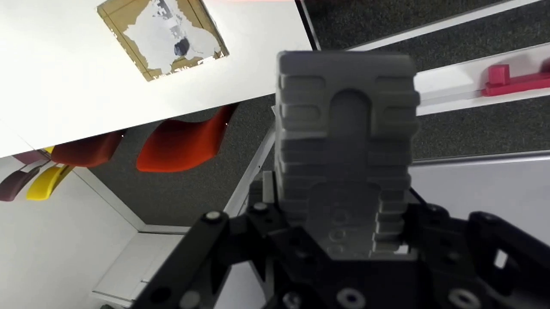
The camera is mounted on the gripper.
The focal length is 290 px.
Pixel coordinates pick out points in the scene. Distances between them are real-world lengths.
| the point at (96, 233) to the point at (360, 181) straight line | 144.2 inches |
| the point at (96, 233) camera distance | 123.7 inches |
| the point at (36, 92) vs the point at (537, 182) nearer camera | the point at (537, 182) |
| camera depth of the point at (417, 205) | 5.1 inches |
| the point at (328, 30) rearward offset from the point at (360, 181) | 46.7 inches |
